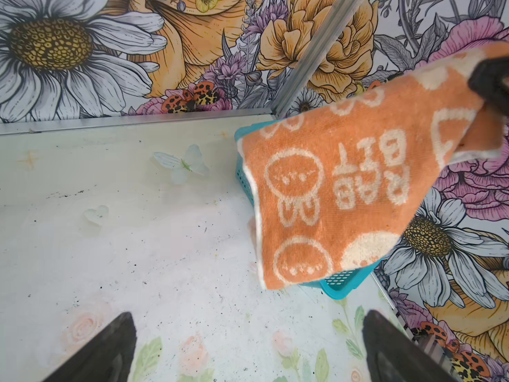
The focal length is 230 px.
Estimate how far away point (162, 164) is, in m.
0.479
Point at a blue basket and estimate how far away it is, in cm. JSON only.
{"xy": [338, 285], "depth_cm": 40.8}
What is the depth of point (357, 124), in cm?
18.3
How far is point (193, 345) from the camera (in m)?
0.355
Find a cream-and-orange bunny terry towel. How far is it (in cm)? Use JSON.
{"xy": [342, 168], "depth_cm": 19.4}
